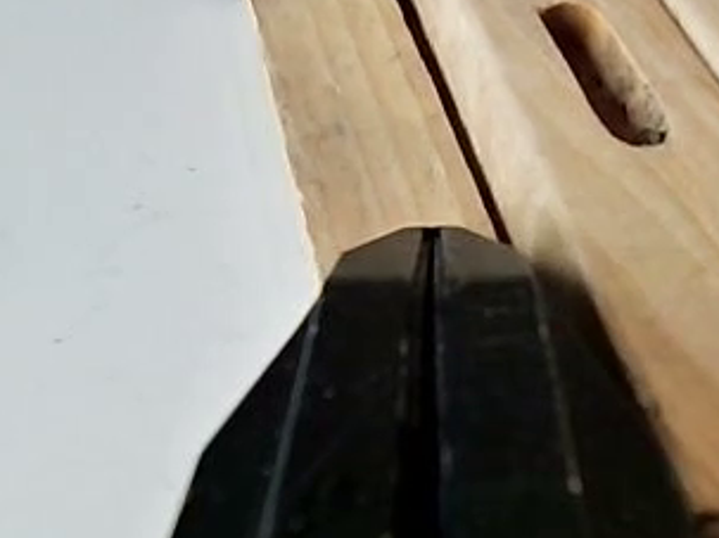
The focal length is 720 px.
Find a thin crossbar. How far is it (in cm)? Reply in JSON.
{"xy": [350, 93], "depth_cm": 11.2}
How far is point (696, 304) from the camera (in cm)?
8.1
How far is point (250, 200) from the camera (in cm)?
11.2
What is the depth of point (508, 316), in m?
0.077
